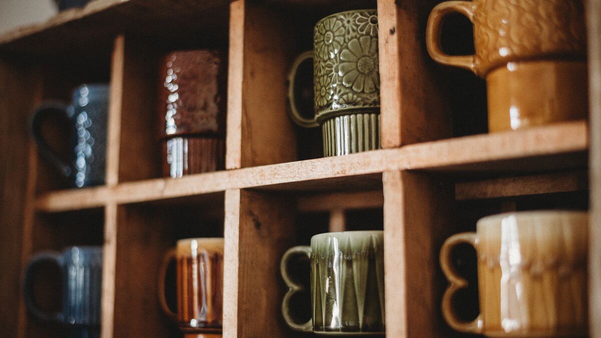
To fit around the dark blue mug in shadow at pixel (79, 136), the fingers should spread 10.0 centimeters.
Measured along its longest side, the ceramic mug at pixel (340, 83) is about 11.3 centimeters.
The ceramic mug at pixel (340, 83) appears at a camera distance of 77.0 centimeters.
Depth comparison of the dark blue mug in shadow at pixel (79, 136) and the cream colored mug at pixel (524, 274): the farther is the dark blue mug in shadow.
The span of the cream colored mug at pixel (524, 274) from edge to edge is 10.4 centimeters.
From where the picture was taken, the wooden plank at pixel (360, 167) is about 73.1 centimeters away.
